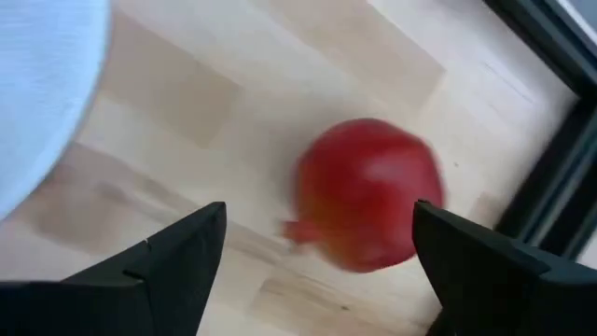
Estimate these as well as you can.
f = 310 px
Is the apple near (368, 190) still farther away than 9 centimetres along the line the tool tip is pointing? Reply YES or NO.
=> NO
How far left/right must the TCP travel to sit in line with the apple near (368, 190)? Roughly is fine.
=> It's 3 centimetres to the right.
